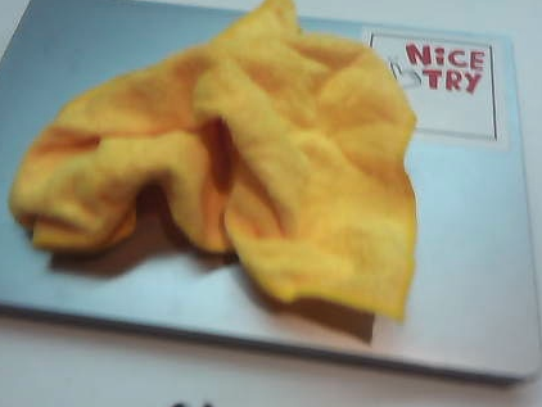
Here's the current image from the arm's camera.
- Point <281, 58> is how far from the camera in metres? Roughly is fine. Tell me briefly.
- Roughly 0.30 meters.
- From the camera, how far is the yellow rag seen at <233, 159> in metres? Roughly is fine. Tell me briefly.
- Looks like 0.29 meters.
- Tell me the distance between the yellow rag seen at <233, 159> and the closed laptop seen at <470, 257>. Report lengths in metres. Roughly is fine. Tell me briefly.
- That's roughly 0.13 meters.
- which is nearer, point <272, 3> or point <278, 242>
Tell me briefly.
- Point <278, 242>.
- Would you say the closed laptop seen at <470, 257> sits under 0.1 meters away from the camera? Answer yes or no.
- no
